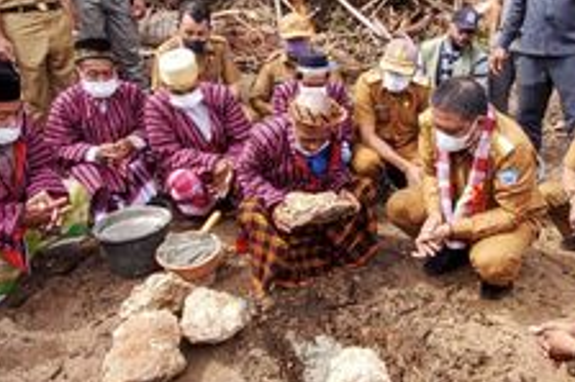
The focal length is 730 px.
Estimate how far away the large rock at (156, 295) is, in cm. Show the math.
Edges: (118, 314), (194, 286)
True size ≈ 40.3 cm
Size in pixels = √((194 - 118)² + (314 - 286)²) = 81 px
Distance = focal length × true size / size in pixels = 730 × 40.3 / 81 = 363.2 cm
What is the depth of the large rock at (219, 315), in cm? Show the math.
Edges: (180, 315), (251, 315)
True size ≈ 33.6 cm
Size in pixels = 251 - 180 = 71 px
Distance = focal length × true size / size in pixels = 730 × 33.6 / 71 = 345.5 cm
